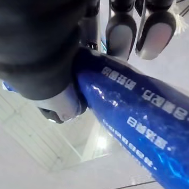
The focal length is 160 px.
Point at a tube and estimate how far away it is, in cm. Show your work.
Pixel: (158, 123)
Edges: (150, 172), (188, 97)
Size in pixels = √((188 − 150)² + (172 − 97)²) = 84 px
Real size ≈ 3.6 cm
Depth = focal length × real size ÷ size in pixels = 160 × 3.6 ÷ 84 = 6.9 cm
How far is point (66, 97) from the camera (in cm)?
8.1
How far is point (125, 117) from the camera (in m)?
0.07
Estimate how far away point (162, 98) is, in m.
0.07
